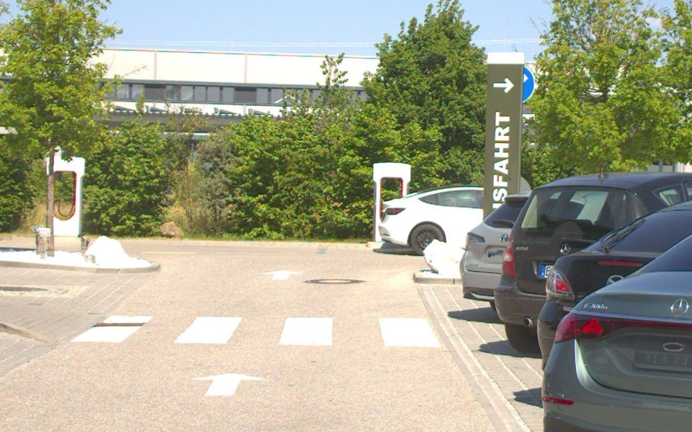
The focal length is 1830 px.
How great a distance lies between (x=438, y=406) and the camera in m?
12.3

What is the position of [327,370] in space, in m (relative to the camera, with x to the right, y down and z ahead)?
(-0.15, 1.23, 14.68)

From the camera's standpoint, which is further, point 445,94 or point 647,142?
point 445,94

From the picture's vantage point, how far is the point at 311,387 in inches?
530

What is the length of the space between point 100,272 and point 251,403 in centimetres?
1371

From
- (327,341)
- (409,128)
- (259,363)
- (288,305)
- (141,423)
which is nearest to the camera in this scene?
(141,423)

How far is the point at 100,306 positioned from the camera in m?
21.4

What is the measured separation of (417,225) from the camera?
121ft

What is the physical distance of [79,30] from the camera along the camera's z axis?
2701 cm

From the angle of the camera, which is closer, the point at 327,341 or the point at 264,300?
the point at 327,341

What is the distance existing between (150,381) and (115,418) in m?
2.21

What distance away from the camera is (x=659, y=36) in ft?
87.9

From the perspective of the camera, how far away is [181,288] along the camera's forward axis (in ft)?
76.4

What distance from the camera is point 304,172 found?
41.5m

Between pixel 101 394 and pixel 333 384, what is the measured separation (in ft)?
5.72

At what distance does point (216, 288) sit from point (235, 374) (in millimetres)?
9037

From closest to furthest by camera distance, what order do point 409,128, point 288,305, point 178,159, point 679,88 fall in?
point 288,305 → point 679,88 → point 178,159 → point 409,128

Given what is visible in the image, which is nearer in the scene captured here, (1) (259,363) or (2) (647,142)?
(1) (259,363)

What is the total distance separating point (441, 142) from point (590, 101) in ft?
50.3

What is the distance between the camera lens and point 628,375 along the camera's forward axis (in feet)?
24.7

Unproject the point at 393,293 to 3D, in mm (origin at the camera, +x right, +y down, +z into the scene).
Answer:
(577, 950, 22548)

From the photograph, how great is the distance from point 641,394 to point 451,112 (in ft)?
120

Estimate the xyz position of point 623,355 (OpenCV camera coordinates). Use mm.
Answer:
(1170, 584, 7689)
